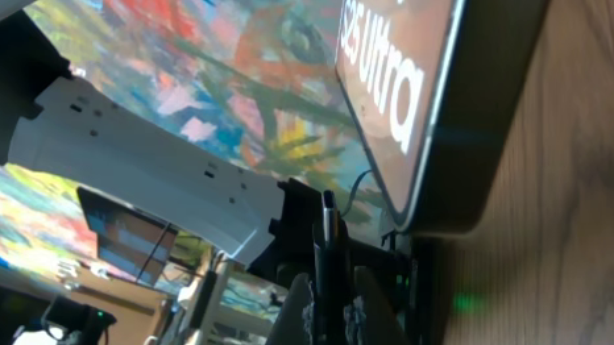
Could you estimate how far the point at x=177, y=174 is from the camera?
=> 0.320 m
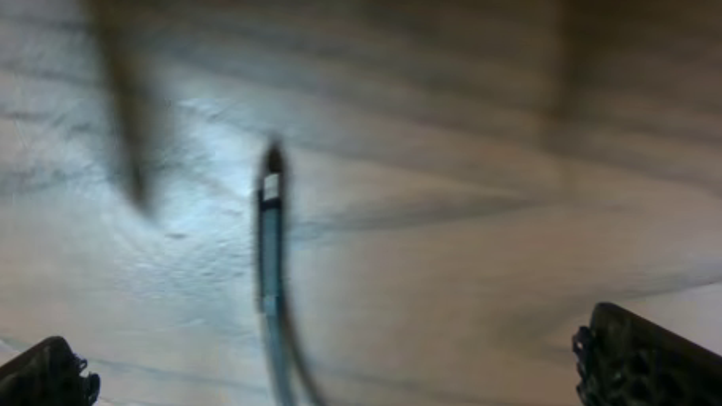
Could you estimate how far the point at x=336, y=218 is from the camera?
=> 0.126 m
